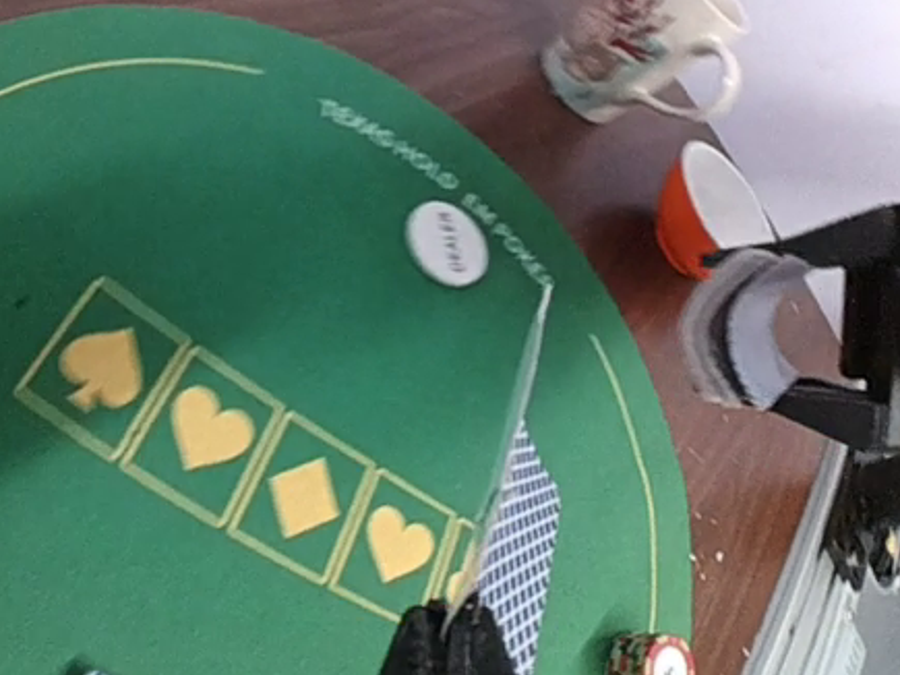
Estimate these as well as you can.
The width of the dealer disc is 50 millimetres.
The dealer disc lies at roughly 357 millimetres from the camera.
The vector from the dealer disc at pixel (445, 245) to the mug at pixel (642, 30) has a length of 219 millimetres.
